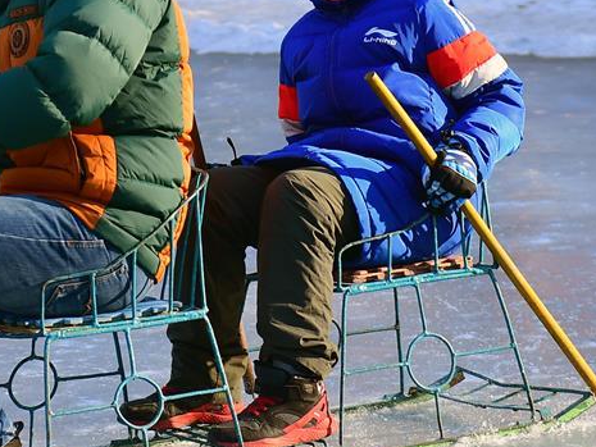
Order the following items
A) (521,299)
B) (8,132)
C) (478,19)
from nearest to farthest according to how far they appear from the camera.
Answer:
(8,132) → (521,299) → (478,19)

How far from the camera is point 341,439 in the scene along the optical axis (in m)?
3.61

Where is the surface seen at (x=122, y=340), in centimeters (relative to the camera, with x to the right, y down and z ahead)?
(-45, 30, 456)

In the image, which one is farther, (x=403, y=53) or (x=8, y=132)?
(x=403, y=53)

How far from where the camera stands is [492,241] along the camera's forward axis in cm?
365

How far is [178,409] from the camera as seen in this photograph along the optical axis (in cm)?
364

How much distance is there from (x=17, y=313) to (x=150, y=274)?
251 millimetres

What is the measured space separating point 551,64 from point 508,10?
2339 millimetres

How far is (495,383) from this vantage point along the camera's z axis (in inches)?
158

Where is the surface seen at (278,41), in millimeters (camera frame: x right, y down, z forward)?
(-106, -1009, 9954)

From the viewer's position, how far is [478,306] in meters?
4.82

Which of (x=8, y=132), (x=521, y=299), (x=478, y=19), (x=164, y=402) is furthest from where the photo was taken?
(x=478, y=19)

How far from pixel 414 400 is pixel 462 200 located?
697 millimetres

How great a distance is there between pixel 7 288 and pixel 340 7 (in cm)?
108

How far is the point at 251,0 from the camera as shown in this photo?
12.1 meters

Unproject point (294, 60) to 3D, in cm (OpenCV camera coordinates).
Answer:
(-1, -35, 384)

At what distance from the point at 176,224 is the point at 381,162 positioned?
0.54m

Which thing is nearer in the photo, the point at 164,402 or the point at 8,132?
the point at 8,132

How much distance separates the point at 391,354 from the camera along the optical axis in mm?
4431

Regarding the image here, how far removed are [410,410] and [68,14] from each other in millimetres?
1434

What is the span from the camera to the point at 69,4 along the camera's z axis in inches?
119

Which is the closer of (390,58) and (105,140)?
(105,140)

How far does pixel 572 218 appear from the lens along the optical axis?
578 cm
